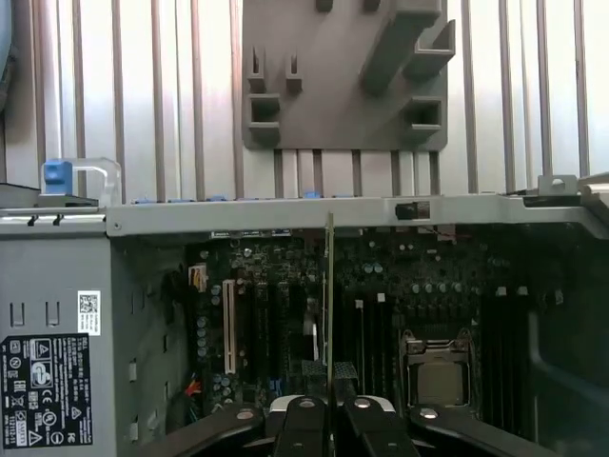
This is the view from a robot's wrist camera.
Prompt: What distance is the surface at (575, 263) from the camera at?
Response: 0.302 m.

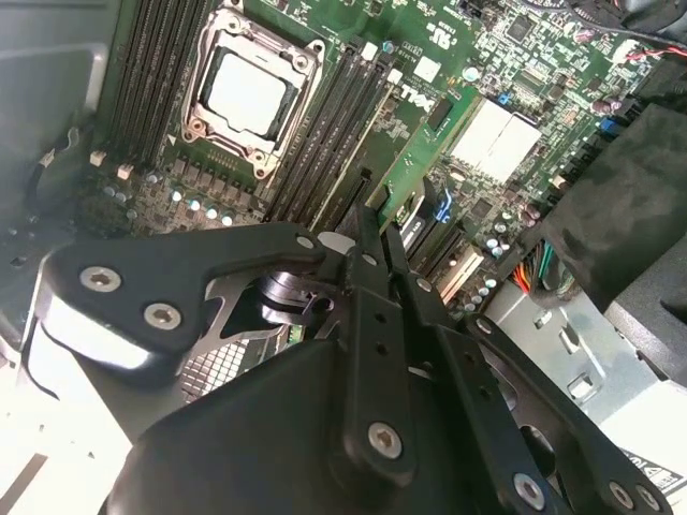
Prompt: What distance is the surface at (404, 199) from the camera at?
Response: 0.156 m.

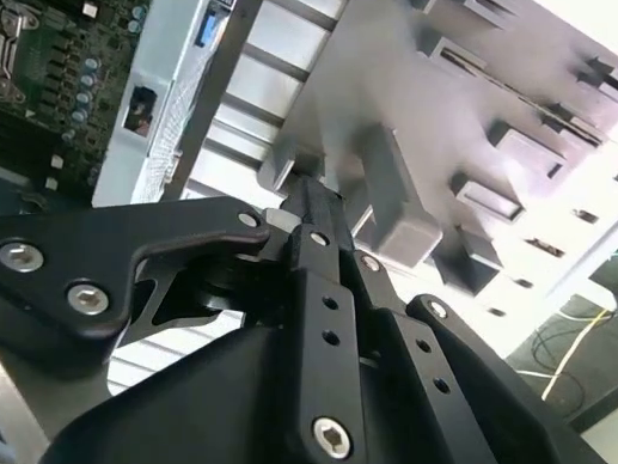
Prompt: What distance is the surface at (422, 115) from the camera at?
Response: 0.352 m.

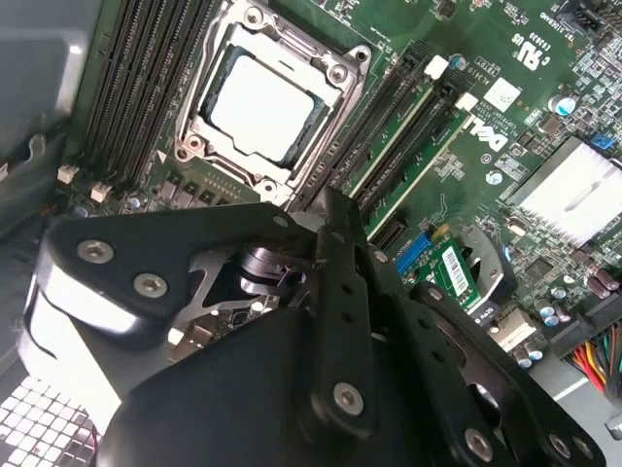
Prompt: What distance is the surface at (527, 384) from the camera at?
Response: 0.097 m.

